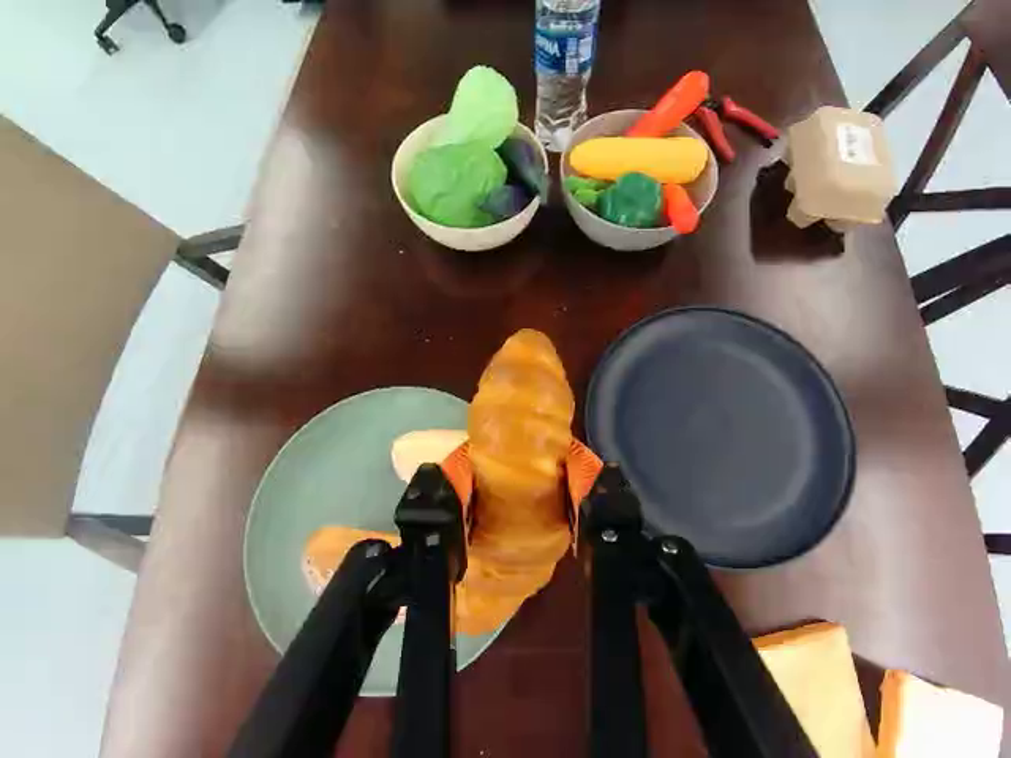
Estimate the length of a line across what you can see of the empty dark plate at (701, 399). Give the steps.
Real span ≈ 25.7 cm
Opposite edges: (642, 320), (812, 546)
Span in the image = sqrt((812 - 642)^2 + (546 - 320)^2) = 283 px
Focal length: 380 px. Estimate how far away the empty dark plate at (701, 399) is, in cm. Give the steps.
Depth = focal length * real span / span in the image = 380 * 25.7 / 283 = 34.5 cm
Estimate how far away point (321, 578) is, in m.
0.283
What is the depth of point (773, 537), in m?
0.336
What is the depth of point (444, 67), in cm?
54.2
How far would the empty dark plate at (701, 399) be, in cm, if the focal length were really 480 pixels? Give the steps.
Depth = focal length * real span / span in the image = 480 * 25.7 / 283 = 43.6 cm
